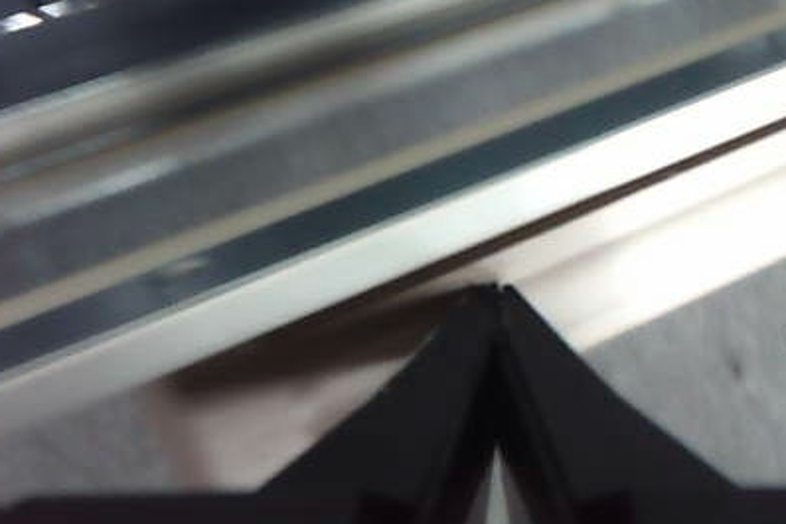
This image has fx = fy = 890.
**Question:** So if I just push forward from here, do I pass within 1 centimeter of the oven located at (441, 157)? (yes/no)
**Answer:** No.

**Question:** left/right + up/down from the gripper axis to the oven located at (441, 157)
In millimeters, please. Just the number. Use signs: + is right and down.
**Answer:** (-8, -24)

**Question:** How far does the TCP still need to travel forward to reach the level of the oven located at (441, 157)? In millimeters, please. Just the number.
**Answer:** 11

